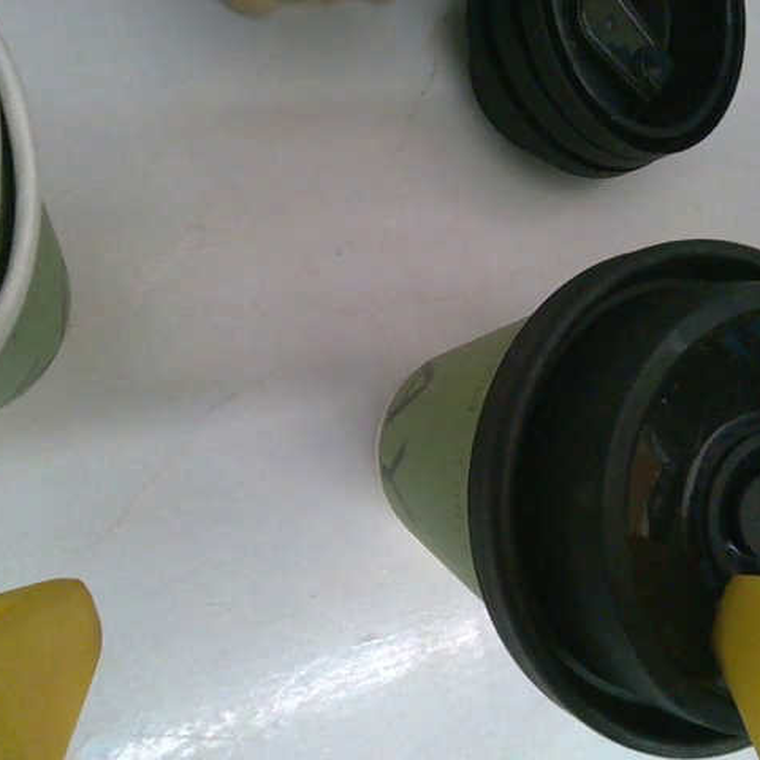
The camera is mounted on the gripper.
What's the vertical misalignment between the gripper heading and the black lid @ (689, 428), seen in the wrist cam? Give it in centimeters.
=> up by 2.6
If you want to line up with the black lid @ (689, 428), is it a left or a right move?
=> right
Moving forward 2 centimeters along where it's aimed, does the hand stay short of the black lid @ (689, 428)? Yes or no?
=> no
